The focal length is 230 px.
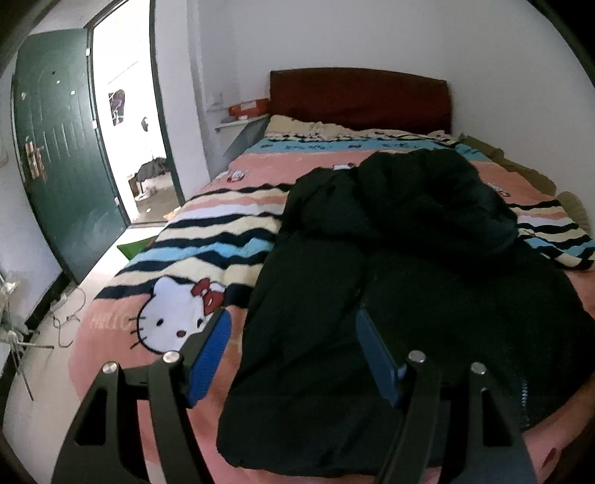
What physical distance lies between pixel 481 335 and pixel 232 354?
0.241 metres

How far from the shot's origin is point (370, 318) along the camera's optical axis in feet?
0.328

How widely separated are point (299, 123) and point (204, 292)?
150.7 cm

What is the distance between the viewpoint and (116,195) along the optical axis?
4.901 feet

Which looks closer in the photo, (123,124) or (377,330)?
(377,330)

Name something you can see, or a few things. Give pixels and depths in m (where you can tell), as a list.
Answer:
- pink blanket (112, 335): 0.234 m
- floor (48, 357)
- black coat (391, 268): 0.246 m

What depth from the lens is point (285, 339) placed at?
19.8 cm

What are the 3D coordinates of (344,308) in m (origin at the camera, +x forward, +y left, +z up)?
(0.209, -0.047, -0.054)

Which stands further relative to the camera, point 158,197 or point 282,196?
point 158,197

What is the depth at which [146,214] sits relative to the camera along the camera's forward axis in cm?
187.1

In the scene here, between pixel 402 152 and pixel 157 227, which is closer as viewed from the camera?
pixel 402 152

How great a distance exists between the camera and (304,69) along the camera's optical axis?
132.5cm

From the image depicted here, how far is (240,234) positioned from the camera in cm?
43.4

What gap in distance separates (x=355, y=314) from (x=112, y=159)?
2.185 metres

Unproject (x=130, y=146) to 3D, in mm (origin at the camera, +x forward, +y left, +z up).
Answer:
(2062, 2023, 1287)

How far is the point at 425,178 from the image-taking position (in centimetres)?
26.9

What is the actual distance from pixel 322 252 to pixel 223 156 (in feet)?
4.650

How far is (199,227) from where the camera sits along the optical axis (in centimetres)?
49.0
